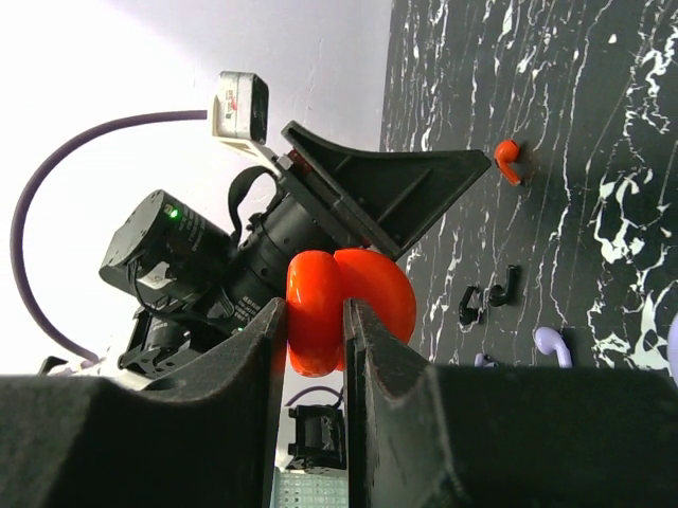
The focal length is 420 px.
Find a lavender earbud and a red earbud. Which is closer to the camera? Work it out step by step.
Lavender earbud: pixel (549, 341), depth ≈ 22.9 cm
Red earbud: pixel (506, 150), depth ≈ 27.9 cm
Depths: 22.9 < 27.9
Answer: lavender earbud
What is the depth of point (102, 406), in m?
0.033
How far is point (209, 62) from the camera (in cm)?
68.7
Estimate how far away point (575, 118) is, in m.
0.227
